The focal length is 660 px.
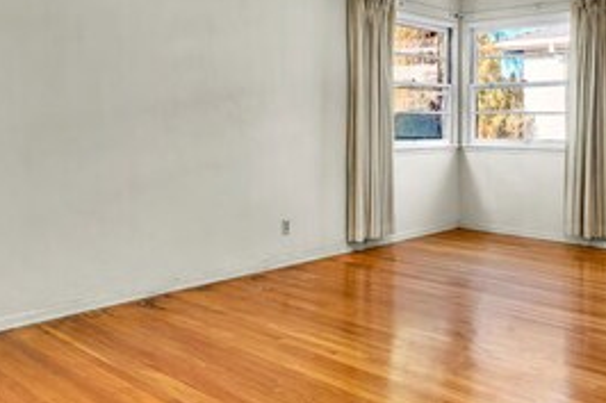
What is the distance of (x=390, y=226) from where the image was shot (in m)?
6.22

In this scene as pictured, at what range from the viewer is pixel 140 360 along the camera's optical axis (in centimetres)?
346

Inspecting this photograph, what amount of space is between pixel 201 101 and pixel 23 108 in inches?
49.5

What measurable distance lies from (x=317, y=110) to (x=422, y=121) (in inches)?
64.9

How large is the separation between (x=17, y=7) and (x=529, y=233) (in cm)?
502

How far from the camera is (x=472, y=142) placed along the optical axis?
23.2ft

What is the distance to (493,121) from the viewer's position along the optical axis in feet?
22.9

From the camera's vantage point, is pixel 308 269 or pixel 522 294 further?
pixel 308 269

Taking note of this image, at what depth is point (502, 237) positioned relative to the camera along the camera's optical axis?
21.8 ft

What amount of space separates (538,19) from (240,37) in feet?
10.6

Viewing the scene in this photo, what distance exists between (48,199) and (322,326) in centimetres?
179

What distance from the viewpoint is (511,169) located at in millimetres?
6716

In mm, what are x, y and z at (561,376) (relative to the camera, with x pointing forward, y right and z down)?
(3117, 1219, 810)

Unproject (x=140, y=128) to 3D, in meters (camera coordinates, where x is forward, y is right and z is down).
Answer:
(4.47, -1.07, -0.50)

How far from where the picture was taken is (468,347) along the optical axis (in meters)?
3.55

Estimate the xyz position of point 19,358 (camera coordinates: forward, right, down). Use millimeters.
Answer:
(3520, -1399, 764)

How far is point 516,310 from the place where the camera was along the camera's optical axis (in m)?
4.17

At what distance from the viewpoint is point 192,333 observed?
3881mm

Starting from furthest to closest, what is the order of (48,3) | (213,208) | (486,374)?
(213,208)
(48,3)
(486,374)

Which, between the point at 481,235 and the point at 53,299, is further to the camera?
the point at 481,235

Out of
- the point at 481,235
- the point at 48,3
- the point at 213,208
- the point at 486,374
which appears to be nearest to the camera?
the point at 486,374

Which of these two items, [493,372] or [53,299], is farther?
[53,299]

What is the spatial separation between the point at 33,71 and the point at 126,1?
0.79 m
